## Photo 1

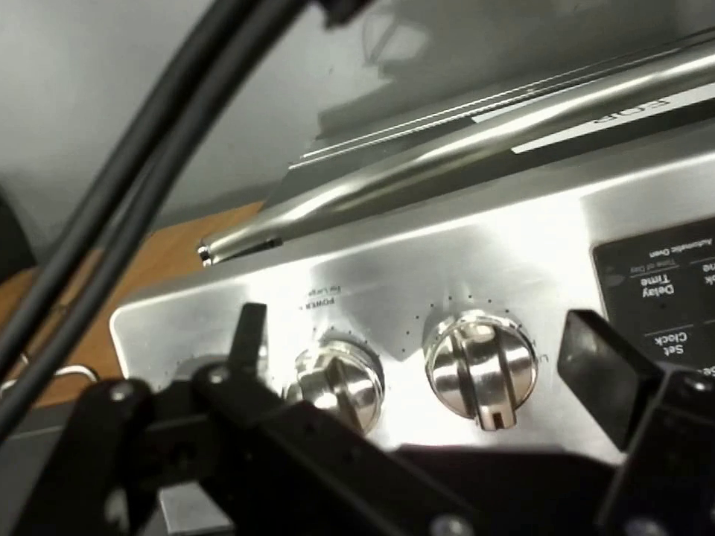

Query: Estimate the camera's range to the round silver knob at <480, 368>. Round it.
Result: Relative to the camera, the round silver knob at <480, 368> sits at a depth of 10 in.
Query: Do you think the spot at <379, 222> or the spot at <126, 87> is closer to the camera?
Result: The nearer to the camera, of the spot at <379, 222> and the spot at <126, 87>, is the spot at <379, 222>.
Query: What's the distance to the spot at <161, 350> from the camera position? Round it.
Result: The spot at <161, 350> has a depth from the camera of 11 in.
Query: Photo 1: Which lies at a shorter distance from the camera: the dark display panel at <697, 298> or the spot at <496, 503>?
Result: From the camera's viewpoint, the closer of the dark display panel at <697, 298> and the spot at <496, 503> is the spot at <496, 503>.
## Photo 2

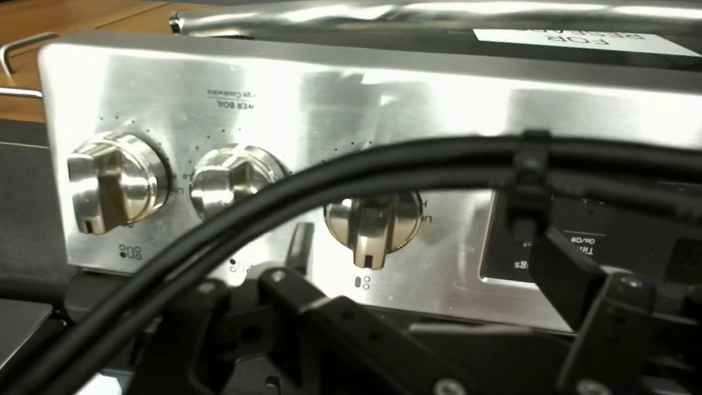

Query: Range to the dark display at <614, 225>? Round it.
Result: The distance from the camera to the dark display at <614, 225> is 8 in.
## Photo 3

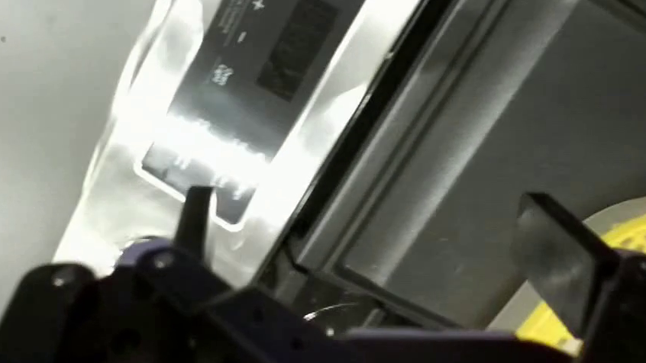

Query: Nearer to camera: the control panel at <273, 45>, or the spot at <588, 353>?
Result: Between the control panel at <273, 45> and the spot at <588, 353>, the one that comes first in depth is the spot at <588, 353>.
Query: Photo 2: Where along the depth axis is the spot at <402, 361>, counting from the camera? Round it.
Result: The spot at <402, 361> appears at a camera distance of 3 in.
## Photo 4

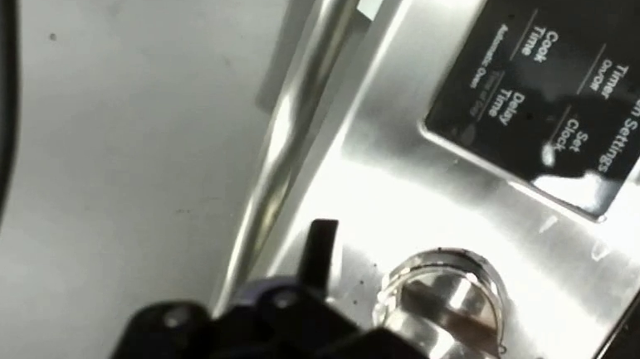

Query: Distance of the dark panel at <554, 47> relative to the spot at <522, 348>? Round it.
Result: The vector from the spot at <522, 348> to the dark panel at <554, 47> has a length of 5 in.
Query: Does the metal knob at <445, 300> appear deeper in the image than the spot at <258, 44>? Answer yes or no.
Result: no
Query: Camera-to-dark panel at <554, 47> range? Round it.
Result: In this image, the depth of the dark panel at <554, 47> is roughly 8 in.
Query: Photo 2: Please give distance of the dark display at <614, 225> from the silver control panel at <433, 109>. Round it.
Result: Straight-line distance, the dark display at <614, 225> to the silver control panel at <433, 109>: 4 in.
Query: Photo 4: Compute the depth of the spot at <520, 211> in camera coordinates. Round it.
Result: From where the picture was taken, the spot at <520, 211> is about 9 in away.
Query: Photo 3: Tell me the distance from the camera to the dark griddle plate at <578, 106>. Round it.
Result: The range from the camera to the dark griddle plate at <578, 106> is 14 in.
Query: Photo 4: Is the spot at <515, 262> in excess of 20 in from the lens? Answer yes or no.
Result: no
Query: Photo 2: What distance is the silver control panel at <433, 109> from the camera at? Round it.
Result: The silver control panel at <433, 109> has a depth from the camera of 8 in.
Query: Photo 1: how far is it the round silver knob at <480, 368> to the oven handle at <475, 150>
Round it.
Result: The straight-line distance between the round silver knob at <480, 368> and the oven handle at <475, 150> is 7 in.
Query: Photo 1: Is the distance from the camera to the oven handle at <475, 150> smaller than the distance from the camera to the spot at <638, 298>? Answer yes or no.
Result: no
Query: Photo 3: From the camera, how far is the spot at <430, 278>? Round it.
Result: From the lens, the spot at <430, 278> is about 15 in away.
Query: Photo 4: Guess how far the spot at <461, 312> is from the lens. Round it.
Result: Judging by eye, the spot at <461, 312> is 9 in from the camera.
